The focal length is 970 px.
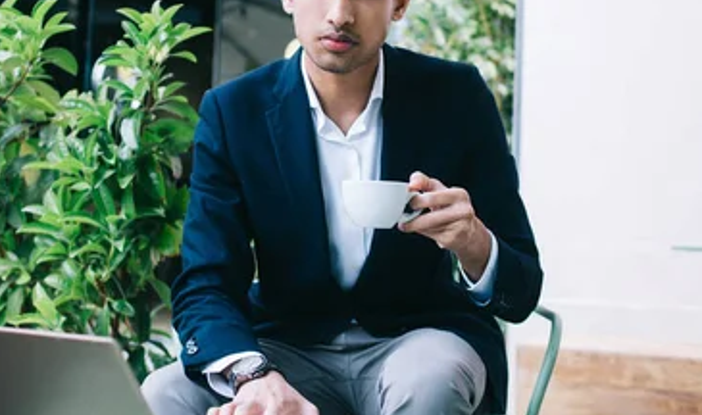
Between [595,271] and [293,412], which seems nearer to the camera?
[293,412]

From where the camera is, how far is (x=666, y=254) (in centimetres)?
368

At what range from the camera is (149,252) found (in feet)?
8.24

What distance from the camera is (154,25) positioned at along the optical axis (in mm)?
2404

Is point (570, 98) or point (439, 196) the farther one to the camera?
point (570, 98)

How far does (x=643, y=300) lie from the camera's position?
12.2 feet

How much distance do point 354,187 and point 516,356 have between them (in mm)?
2435

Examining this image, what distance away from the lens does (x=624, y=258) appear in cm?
374

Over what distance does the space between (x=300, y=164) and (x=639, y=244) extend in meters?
2.35

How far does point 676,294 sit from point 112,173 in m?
2.24

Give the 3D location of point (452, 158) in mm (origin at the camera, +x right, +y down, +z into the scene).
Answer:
(179, -87, 1720)

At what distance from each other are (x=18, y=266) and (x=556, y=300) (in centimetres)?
209

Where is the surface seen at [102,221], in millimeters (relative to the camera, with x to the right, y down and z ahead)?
(-625, 37, 2415)

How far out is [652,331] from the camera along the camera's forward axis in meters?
3.68

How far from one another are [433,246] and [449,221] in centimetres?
38

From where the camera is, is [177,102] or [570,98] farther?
[570,98]

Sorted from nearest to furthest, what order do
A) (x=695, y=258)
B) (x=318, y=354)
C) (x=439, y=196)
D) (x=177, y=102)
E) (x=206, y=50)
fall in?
(x=439, y=196) → (x=318, y=354) → (x=177, y=102) → (x=695, y=258) → (x=206, y=50)

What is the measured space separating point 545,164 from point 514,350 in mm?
735

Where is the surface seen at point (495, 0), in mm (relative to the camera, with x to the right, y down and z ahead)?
(645, -927, 4369)

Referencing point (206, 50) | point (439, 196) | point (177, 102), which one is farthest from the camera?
point (206, 50)

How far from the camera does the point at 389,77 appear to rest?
177 cm

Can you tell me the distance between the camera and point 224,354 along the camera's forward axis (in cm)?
144

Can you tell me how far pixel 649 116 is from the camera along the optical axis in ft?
12.1
